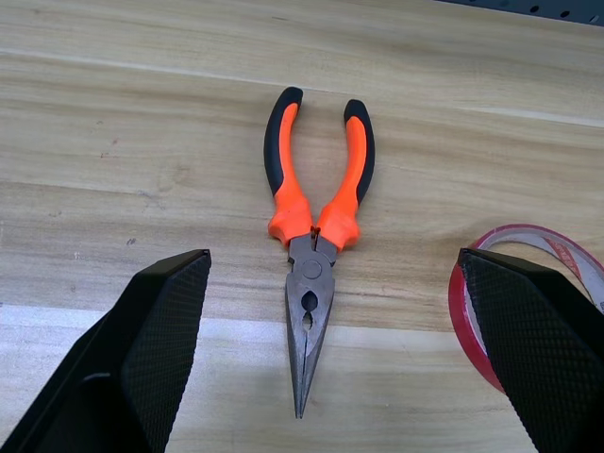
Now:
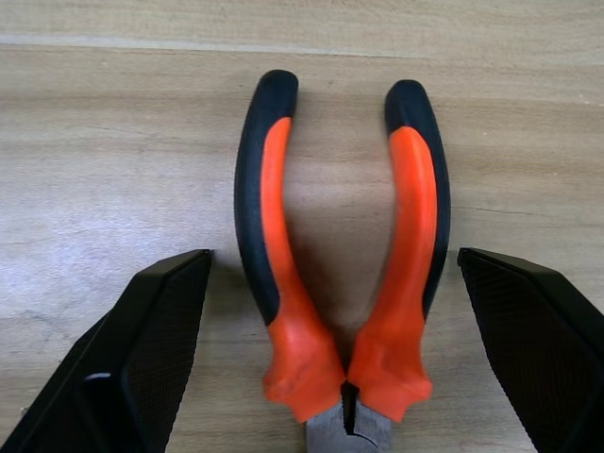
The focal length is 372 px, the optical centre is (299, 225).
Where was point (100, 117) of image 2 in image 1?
[191, 105]
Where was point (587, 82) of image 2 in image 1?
[452, 115]
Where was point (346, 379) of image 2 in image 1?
[314, 225]
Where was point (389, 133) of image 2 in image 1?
[345, 122]
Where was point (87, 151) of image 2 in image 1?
[182, 119]
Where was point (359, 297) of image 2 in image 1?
[324, 202]
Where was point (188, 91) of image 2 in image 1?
[238, 98]
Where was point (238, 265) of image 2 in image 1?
[258, 179]
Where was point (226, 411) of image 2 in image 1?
[246, 252]
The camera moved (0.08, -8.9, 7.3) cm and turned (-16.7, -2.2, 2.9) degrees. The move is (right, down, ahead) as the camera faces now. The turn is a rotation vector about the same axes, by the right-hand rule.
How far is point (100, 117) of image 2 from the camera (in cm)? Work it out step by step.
In image 1: (191, 105)
Lens distortion: small
With the camera's turn undone = (191, 105) rotated by (16.7, 2.2, -2.9) degrees = (182, -22)
Disparity in y = -22 - 117 = -139 px
Pixels from centre = -22 - 225 = -247 px
Depth = (focal length · move down - pixels from centre · move ahead) / disparity = (372 · (-8.9) - (-247) · 7.3) / (-139) = (-3310.8 - (-1803.1)) / (-139) = -1507.7 / (-139) = 10.8 cm
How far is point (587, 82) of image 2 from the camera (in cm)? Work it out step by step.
In image 1: (452, 115)
Lens distortion: small
With the camera's turn undone = (452, 115) rotated by (16.7, 2.2, -2.9) degrees = (484, -32)
Disparity in y = -32 - 82 = -114 px
Pixels from centre = -32 - 225 = -257 px
Depth = (focal length · move down - pixels from centre · move ahead) / disparity = (372 · (-8.9) - (-257) · 7.3) / (-114) = (-3310.8 - (-1876.1)) / (-114) = -1434.7 / (-114) = 12.6 cm
